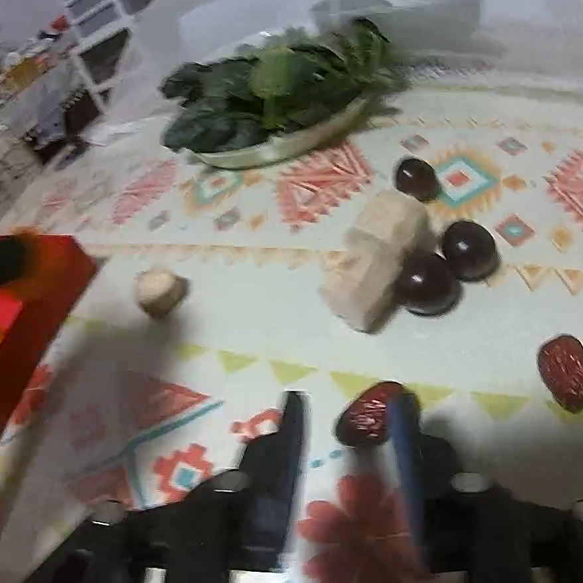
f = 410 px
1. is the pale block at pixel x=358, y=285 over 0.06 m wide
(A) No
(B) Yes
(A) No
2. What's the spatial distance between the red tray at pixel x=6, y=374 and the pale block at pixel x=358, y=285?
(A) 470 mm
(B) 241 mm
(B) 241 mm
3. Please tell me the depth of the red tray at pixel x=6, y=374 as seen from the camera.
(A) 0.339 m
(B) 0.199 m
(B) 0.199 m
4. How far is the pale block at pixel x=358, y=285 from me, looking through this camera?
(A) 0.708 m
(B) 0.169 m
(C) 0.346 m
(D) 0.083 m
(B) 0.169 m
